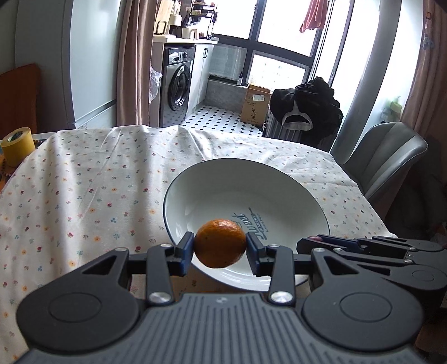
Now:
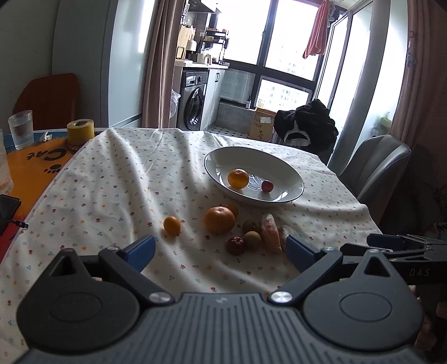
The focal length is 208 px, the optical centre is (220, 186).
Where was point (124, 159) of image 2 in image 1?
[55, 194]
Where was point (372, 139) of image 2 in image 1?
[382, 125]
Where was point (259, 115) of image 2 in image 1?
[252, 93]
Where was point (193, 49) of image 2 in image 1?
[178, 24]
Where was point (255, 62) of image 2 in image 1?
[246, 36]
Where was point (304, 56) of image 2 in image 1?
[302, 30]
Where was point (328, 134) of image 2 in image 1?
[332, 117]
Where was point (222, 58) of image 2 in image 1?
[211, 32]
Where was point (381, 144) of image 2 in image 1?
[393, 132]
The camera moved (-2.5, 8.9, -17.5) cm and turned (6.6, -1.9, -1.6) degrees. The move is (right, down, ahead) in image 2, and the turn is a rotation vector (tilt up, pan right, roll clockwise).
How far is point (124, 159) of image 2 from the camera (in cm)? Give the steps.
In image 1: (55, 194)
Lens distortion: too large to triangulate
Depth ≈ 40.7 cm
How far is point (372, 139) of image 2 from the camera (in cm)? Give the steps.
In image 1: (382, 125)
Lens distortion: too large to triangulate
Depth ≈ 106.5 cm
